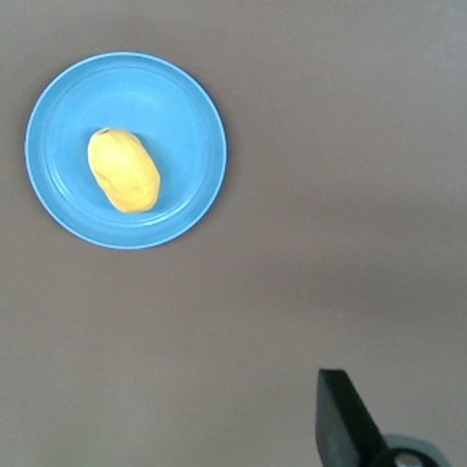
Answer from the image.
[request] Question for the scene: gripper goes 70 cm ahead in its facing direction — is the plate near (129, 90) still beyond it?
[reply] no
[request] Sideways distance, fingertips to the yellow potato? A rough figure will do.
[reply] left: 5 cm
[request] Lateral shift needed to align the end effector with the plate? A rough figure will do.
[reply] left: 5 cm
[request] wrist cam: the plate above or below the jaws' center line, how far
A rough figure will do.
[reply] up: 10 cm
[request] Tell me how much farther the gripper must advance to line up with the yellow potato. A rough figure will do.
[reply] 36 cm
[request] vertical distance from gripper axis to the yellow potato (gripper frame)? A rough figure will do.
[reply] up: 3 cm
